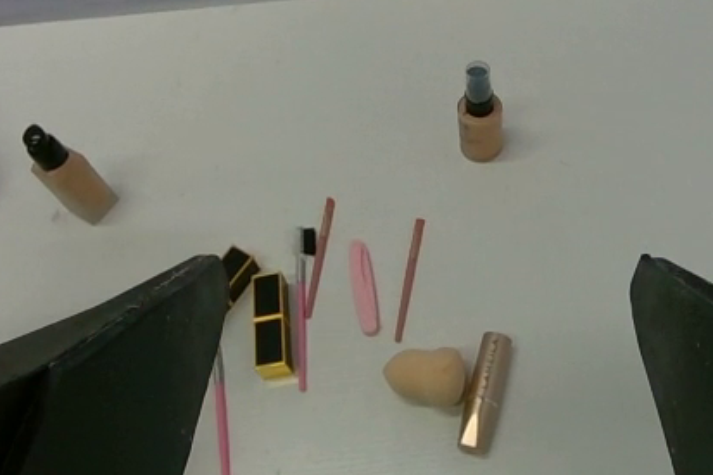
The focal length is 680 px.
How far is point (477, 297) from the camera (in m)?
0.508
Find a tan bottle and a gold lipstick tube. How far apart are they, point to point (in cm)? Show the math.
Tan bottle: pixel (68, 173), depth ~ 53.2 cm
Gold lipstick tube: pixel (492, 363), depth ~ 46.1 cm
Gap across the image ~ 35.1 cm
Depth gap = 53.2 - 46.1 = 7.1 cm
Distance = sqrt(gap across the image**2 + depth gap**2) = sqrt(35.1**2 + 7.1**2) = 35.8 cm
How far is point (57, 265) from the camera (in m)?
0.557
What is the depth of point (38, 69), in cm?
69.3
